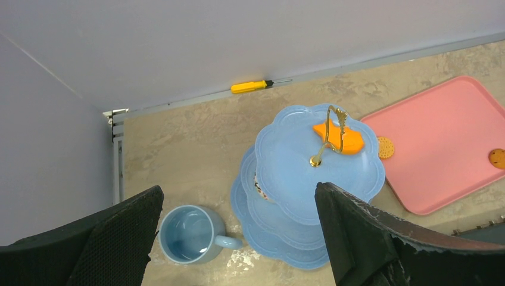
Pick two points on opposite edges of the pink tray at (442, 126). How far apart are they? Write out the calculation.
Actual size ≈ 23.1 cm
Opposite edges: (423, 91), (467, 194)
Size in pixels = √((467 - 423)² + (194 - 91)²) = 112 px
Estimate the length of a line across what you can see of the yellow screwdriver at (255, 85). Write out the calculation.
Actual size ≈ 14.7 cm
Opposite edges: (231, 90), (291, 79)
Size in pixels = √((291 - 231)² + (90 - 79)²) = 61 px
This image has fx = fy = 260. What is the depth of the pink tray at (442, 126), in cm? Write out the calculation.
Distance from the camera = focal length · actual size / size in pixels = 260 · 23.1 / 112 = 53.6 cm
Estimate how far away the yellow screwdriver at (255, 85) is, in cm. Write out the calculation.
Distance from the camera = focal length · actual size / size in pixels = 260 · 14.7 / 61 = 62.7 cm
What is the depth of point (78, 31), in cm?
40.2
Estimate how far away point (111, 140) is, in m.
0.59
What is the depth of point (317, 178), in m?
0.31
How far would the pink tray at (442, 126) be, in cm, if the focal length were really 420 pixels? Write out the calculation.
Distance from the camera = focal length · actual size / size in pixels = 420 · 23.1 / 112 = 86.6 cm
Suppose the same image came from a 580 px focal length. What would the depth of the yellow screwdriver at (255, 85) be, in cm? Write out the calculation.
Distance from the camera = focal length · actual size / size in pixels = 580 · 14.7 / 61 = 139.8 cm
